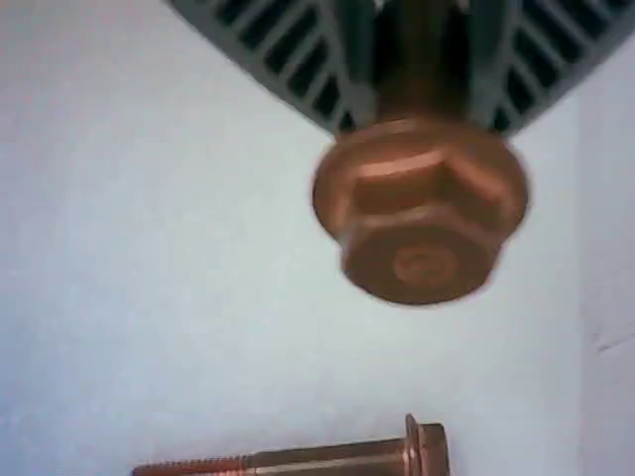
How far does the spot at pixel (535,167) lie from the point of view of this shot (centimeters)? Depth: 23.3 centimeters.
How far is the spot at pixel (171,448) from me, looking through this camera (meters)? I'd estimate 0.254 meters.
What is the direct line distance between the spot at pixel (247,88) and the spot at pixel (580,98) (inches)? Just about 6.7 inches.
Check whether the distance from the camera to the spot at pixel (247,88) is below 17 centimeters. no
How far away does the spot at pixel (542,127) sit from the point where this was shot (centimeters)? 23.2 centimeters.
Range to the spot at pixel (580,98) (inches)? 9.0 inches.
